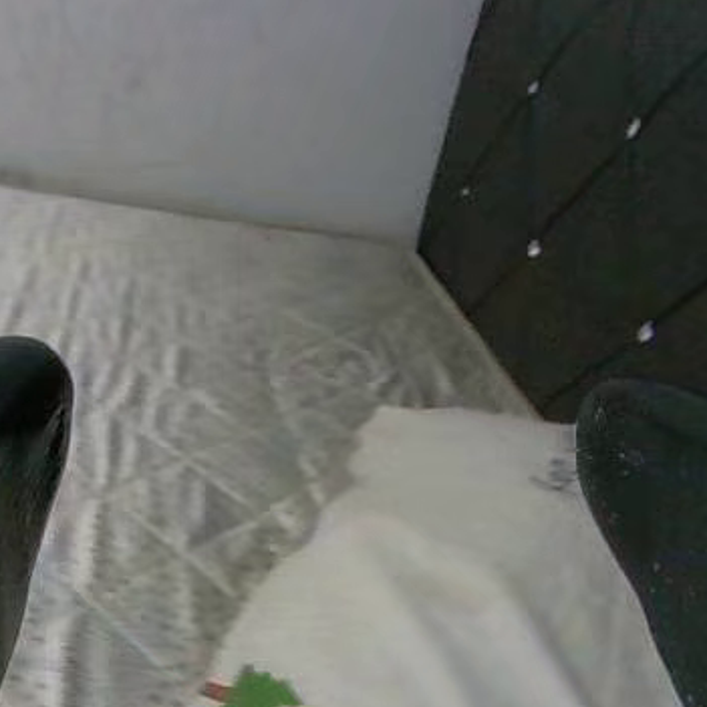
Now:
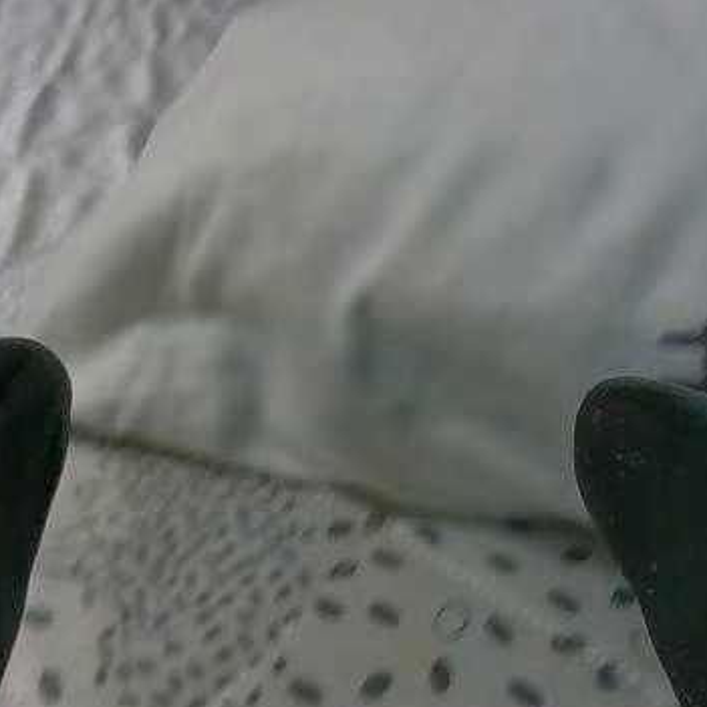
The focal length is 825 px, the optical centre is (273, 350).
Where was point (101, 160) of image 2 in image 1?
[36, 676]
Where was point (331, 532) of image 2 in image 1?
out of view
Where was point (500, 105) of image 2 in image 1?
out of view
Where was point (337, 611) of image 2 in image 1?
out of view
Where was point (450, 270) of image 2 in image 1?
out of view
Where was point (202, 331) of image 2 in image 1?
out of view
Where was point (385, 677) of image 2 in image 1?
out of view
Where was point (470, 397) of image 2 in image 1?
out of view
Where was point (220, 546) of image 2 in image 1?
out of view
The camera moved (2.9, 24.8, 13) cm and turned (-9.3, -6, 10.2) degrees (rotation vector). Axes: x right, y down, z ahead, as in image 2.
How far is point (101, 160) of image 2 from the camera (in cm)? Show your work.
Same point in image 1: (36, 676)
Lens distortion: small
Without the rotation = (36, 676) rotated by (9.3, 6, -10.2) degrees = (182, 551)
Disparity in y = 551 - 160 = 391 px
Pixels from centre = 551 - 350 = 201 px
Depth = (focal length * move down - pixels from centre * move ahead) / disparity = (825 * 24.8 - 201 * 13) / 391 = (20460 - 2613) / 391 = 17847 / 391 = 45.6 cm
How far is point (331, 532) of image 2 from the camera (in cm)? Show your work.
Same point in image 1: out of view, so can't triangulate
Depth by eye ~ 23.9 cm
